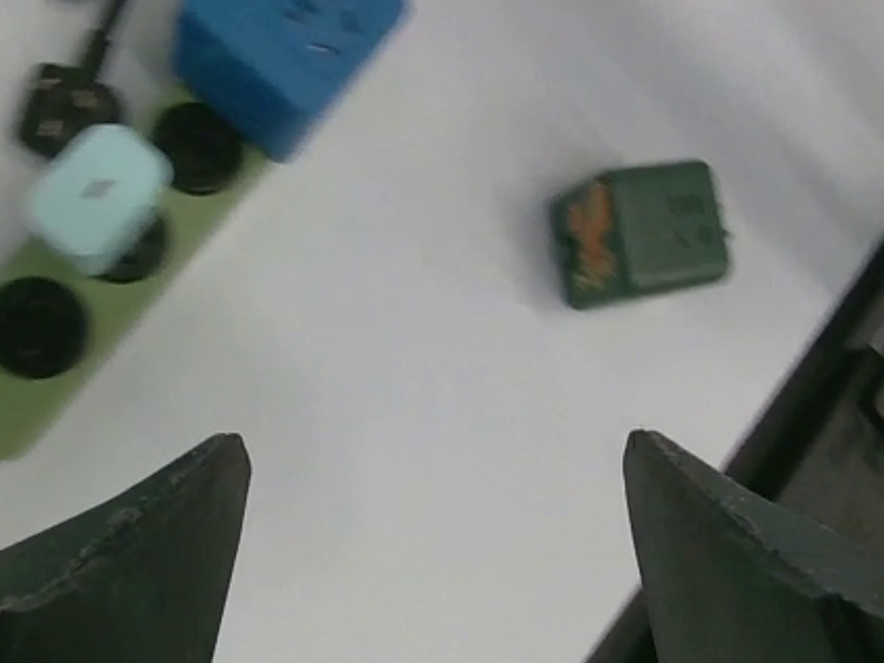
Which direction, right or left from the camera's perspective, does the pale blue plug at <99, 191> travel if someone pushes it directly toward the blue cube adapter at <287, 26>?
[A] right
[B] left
A
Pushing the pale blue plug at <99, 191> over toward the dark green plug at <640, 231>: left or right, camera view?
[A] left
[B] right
B
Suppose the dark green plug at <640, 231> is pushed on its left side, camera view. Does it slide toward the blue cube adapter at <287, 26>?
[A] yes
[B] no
B
